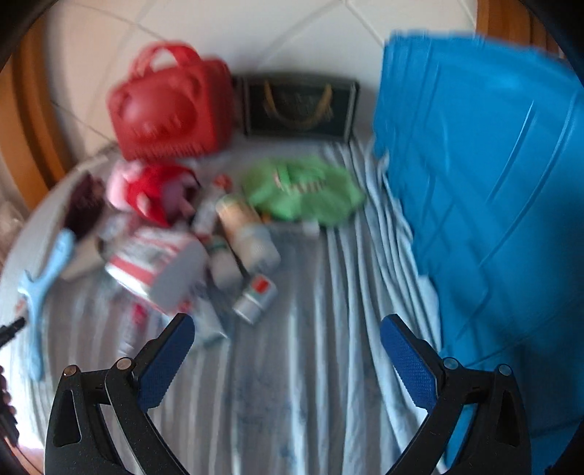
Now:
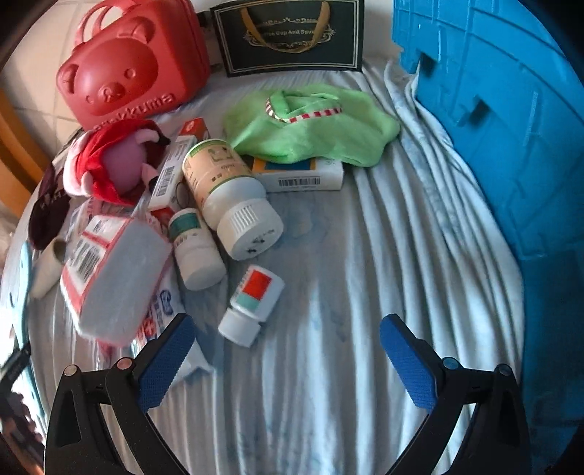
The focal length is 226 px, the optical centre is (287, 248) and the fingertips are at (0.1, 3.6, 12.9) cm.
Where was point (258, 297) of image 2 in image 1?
[261, 292]
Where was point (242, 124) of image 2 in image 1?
[256, 185]
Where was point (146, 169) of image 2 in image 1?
[183, 203]
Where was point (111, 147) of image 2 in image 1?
[165, 184]
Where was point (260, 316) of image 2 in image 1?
[262, 305]
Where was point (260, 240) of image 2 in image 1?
[266, 265]
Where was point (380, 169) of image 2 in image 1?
[344, 227]
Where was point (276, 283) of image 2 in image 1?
[273, 287]
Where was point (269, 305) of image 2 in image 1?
[267, 300]
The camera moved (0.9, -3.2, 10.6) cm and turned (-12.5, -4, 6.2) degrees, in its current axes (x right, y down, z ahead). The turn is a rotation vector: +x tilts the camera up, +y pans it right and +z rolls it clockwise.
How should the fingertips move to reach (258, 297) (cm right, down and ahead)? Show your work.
In image 1: (261, 292)
Lens distortion: small
Without the rotation = (261, 292) rotated by (12.5, 4, -6.2) degrees = (279, 244)
Disparity in y = 244 - 297 = -53 px
Pixels from centre = 244 - 248 = -4 px
Depth = (focal length · move down - pixels from centre · move ahead) / disparity = (226 · (-3.2) - (-4) · 10.6) / (-53) = (-723.2 - (-42.4)) / (-53) = -680.8 / (-53) = 12.8 cm
Right of the camera = (x - centre x) · depth / focal length = (258 - 287) · 12.8 / 226 = -1.6 cm
Down from the camera = (y - centre y) · depth / focal length = (297 - 248) · 12.8 / 226 = 2.8 cm
Offset = (right, down, depth) - fingertips = (-1.6, 2.8, 12.8) - (0.1, 3.6, 12.9) = (-1.7, -0.8, -0.1) cm
Between the fingers? yes
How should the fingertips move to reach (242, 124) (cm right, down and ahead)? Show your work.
In image 1: (256, 185)
Lens distortion: too large to triangulate
Depth by eye ≈ 22.5 cm
Right of the camera ≈ -5.1 cm
Down from the camera ≈ -14.0 cm
Offset = (right, down, depth) - fingertips = (-5.1, -14.0, 22.5) - (0.1, 3.6, 12.9) = (-5.2, -17.6, 9.6) cm
Between the fingers? no
